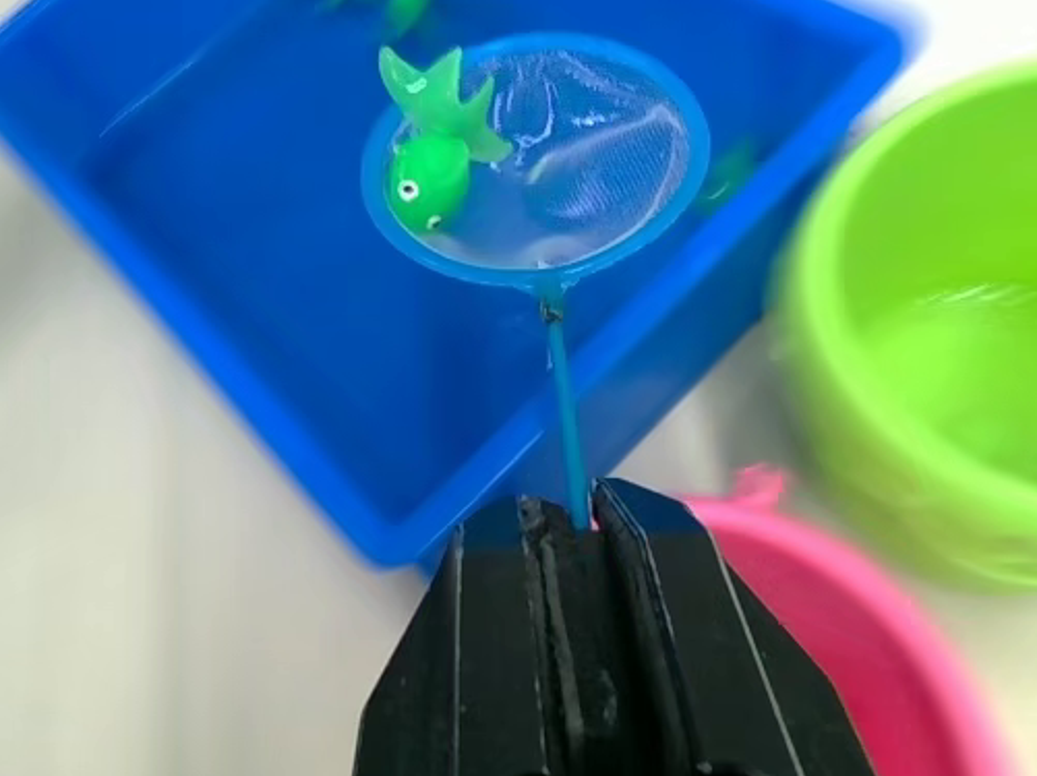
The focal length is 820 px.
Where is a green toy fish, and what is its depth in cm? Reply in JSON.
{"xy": [433, 164], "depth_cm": 17.7}
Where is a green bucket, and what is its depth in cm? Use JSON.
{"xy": [980, 292], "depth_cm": 23.5}
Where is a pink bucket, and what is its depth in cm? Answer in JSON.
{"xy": [915, 708], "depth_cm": 16.1}
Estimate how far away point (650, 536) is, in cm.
7.3
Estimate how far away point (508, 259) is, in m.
0.172
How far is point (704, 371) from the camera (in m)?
0.254
